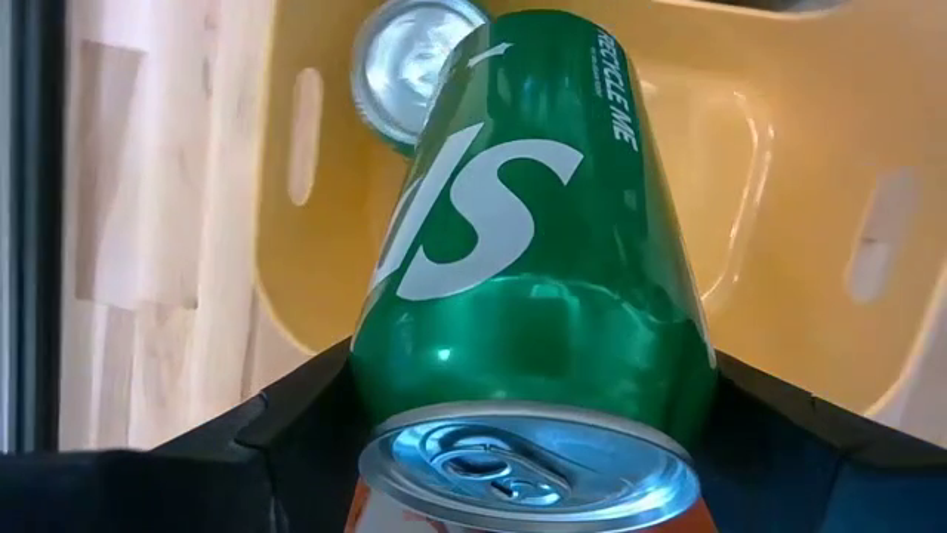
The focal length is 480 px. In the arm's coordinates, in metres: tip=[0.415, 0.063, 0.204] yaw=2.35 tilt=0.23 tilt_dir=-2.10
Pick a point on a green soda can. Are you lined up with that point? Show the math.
Green soda can: at (534, 364)
Spot straight below the gripper: (521, 354)
Error right in the picture ≈ 0.001 m
Error up in the picture ≈ 0.011 m (as if seen from straight overhead; perspective puts the point's pixel below the landing spot)
Picture right, in the arm's axes = (cos(yaw), sin(yaw)) = (cos(2.35), sin(2.35)) = (-0.703, 0.711)
Picture up, in the arm's axes = (-sin(yaw), cos(yaw)) = (-0.711, -0.703)
Move = error right * picture right + error up * picture up = 0.001 * (-0.703, 0.711) + 0.011 * (-0.711, -0.703) = (-0.009, -0.007) m
New position = tip + move = (0.415, 0.063) + (-0.009, -0.007) = (0.406, 0.056) m
Length of the move = sqrt((-0.009)^2 + (-0.007)^2) = 0.011 m
Lined up (within 0.02 m)? 0.011 < 0.02, so yes
